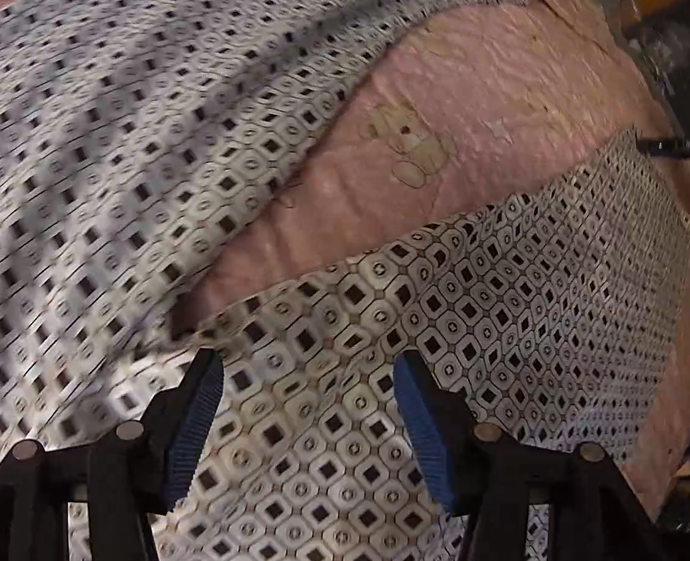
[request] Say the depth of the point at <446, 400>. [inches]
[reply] 3.7 inches
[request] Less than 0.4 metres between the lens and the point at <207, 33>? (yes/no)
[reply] yes
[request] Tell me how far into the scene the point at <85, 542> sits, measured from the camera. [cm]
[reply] 9.2 centimetres
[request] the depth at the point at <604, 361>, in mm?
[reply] 203 millimetres
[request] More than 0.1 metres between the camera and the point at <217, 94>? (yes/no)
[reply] yes
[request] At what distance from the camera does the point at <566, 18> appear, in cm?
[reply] 35.7 centimetres
